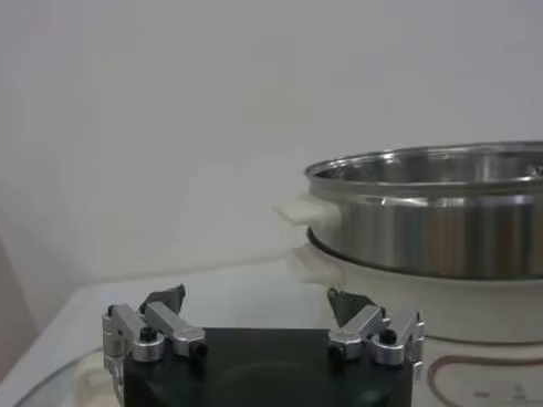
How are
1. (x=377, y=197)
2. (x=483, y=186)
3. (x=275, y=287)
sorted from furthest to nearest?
(x=275, y=287) > (x=377, y=197) > (x=483, y=186)

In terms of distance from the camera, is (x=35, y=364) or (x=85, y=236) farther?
(x=85, y=236)

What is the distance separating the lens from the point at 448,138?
0.743 metres

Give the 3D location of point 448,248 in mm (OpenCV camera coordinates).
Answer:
(136, 35, 291)

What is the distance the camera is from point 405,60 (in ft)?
2.300

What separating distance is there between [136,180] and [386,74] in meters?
0.516

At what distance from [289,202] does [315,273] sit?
0.081 meters

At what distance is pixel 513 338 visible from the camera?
11.25 inches

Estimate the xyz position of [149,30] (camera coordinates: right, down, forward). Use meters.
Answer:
(-0.216, -0.306, 0.627)

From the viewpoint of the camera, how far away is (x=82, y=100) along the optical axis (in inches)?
24.93

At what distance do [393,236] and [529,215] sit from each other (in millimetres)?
93

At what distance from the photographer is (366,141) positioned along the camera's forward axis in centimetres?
72.7

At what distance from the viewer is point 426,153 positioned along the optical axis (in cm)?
51.3

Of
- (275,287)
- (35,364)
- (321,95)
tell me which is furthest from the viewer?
(321,95)

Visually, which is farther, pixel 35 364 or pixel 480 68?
pixel 480 68

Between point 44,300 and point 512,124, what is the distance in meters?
1.006

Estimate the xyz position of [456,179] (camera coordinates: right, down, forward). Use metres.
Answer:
(0.246, -0.032, 0.504)

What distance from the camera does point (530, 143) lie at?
440mm

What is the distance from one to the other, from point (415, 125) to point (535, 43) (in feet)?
0.881

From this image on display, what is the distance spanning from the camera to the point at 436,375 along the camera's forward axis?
318 mm

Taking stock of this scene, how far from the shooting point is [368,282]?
13.42 inches

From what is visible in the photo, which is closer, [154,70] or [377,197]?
[377,197]

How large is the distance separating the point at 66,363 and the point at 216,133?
446 millimetres
